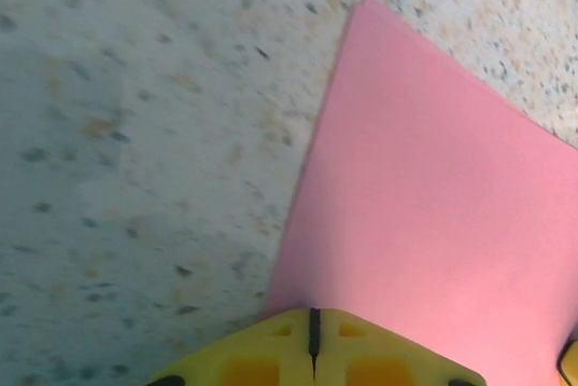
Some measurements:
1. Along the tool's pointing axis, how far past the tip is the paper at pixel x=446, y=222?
3.2 cm
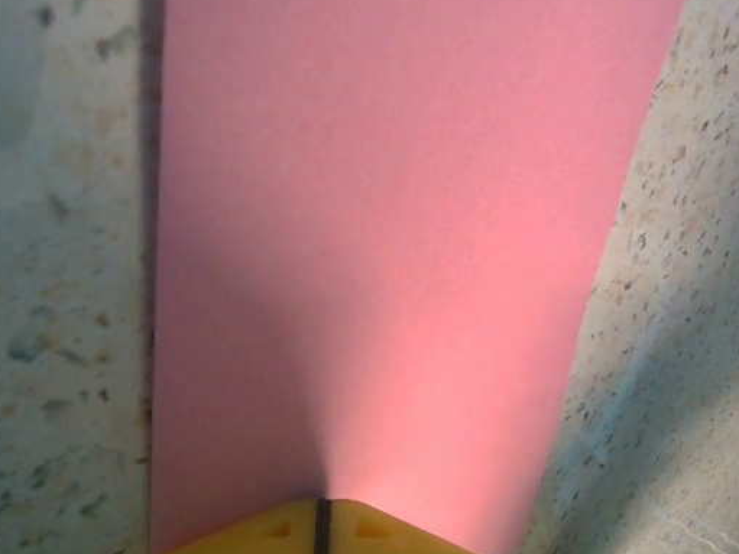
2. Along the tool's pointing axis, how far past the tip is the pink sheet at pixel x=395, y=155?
0.9 cm
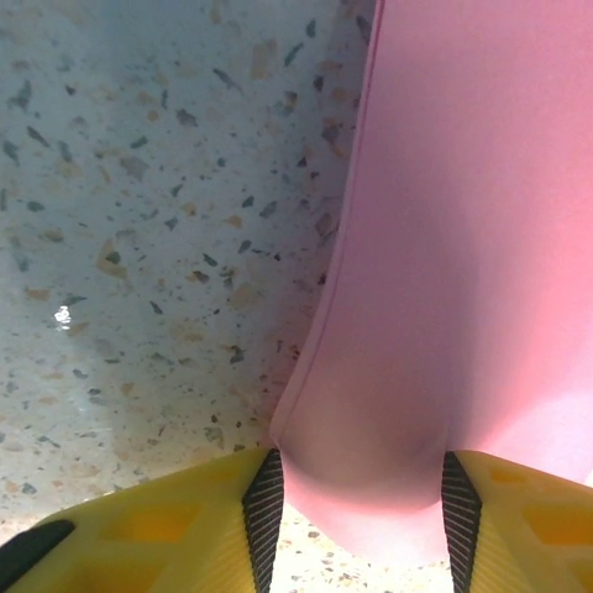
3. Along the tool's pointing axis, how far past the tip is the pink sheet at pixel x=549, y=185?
2.1 cm
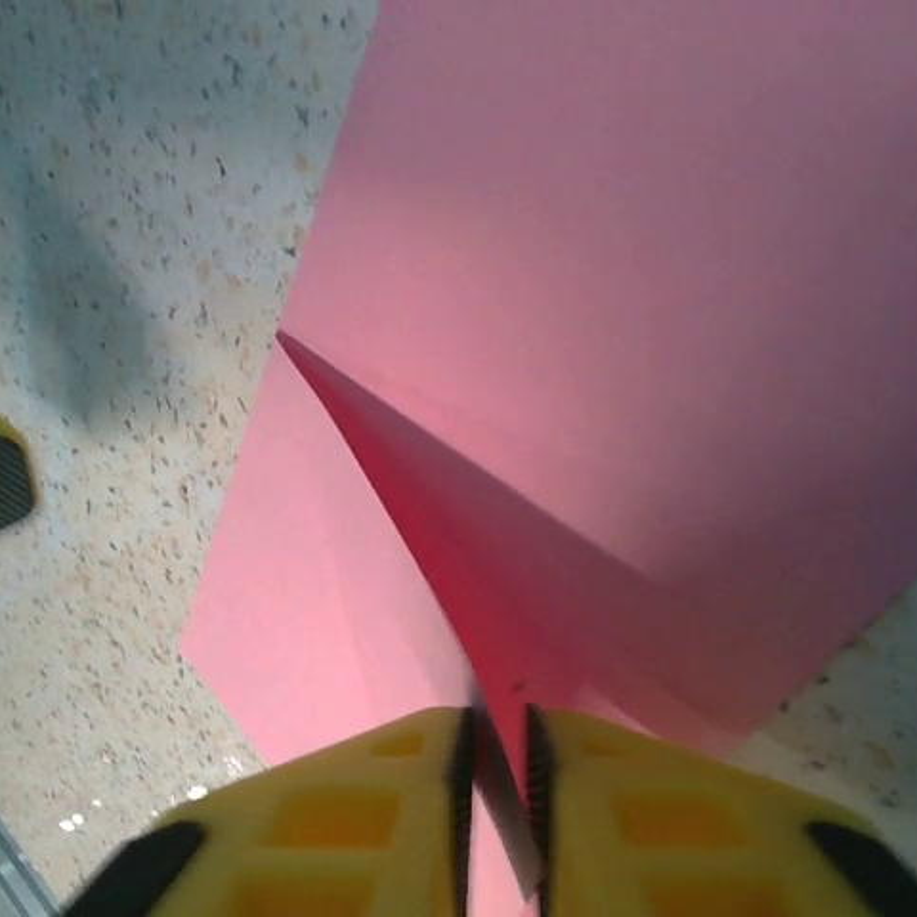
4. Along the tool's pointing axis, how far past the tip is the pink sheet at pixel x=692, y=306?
1.5 cm
